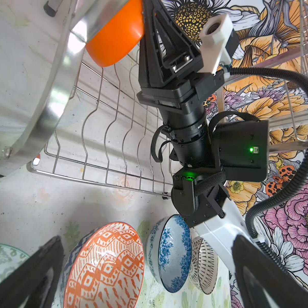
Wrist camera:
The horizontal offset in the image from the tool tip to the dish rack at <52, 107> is 5.5 centimeters left.
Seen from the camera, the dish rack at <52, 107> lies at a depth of 10.1 centimeters.
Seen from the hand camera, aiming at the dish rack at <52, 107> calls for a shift up.
